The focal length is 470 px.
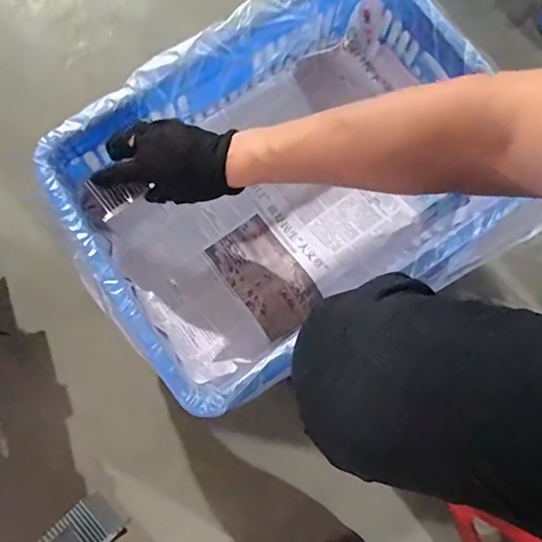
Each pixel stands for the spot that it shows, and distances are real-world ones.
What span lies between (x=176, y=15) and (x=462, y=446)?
85.5cm

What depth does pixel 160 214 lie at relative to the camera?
614mm

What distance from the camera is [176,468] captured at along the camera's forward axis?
69.8cm

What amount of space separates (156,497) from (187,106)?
55.1cm

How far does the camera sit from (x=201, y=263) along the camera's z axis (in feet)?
2.010

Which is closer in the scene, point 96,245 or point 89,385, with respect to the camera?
point 96,245

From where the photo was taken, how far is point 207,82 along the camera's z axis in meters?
0.579

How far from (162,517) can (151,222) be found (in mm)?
432

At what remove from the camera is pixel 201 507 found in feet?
2.249

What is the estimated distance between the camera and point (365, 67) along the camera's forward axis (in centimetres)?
68.9

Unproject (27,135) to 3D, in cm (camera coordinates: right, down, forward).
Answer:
(-41.7, -23.2, 80.0)

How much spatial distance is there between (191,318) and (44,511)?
39.8 centimetres

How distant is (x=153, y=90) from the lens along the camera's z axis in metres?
0.530

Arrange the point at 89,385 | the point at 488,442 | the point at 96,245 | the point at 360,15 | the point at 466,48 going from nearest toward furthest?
the point at 488,442, the point at 96,245, the point at 466,48, the point at 360,15, the point at 89,385

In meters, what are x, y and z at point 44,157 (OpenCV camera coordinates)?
(-0.245, -0.122, 0.505)

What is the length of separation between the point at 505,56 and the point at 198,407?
898 millimetres

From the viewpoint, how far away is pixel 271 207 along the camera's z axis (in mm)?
637

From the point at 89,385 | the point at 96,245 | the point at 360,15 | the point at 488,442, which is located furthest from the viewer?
the point at 89,385

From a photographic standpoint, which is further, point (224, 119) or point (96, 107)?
point (224, 119)

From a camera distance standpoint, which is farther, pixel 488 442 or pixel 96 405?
pixel 96 405

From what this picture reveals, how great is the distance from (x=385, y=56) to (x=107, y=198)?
0.426 m

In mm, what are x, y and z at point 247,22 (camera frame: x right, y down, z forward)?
(-28, -281, 544)

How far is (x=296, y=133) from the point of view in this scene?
43.5 cm
